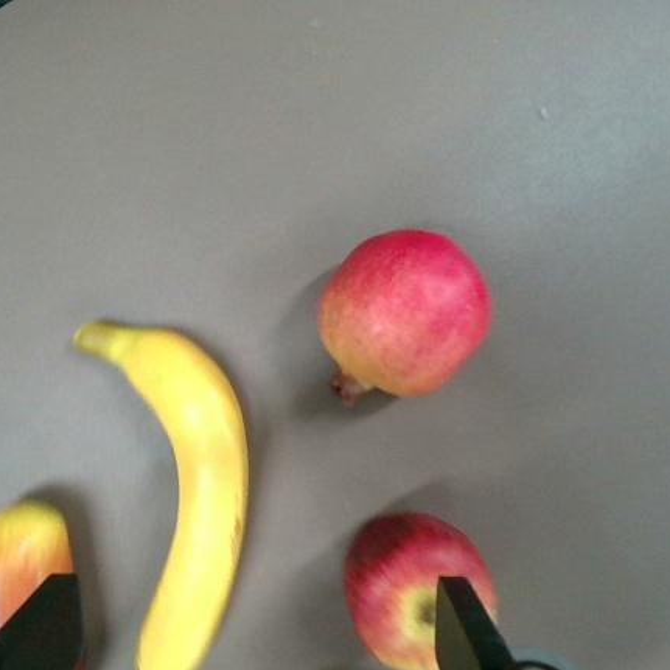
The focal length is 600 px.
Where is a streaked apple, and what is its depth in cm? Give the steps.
Location: (408, 588)
Edges: (361, 642), (464, 534)
Size in pixels = √((464 − 361)² + (642 − 534)²) = 149 px
Real size ≈ 6.7 cm
Depth = focal length × real size / size in pixels = 600 × 6.7 / 149 = 27.0 cm
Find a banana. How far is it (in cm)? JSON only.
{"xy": [196, 484], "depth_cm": 28.4}
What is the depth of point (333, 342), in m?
0.270
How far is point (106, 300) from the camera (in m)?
0.317
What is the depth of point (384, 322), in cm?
25.0
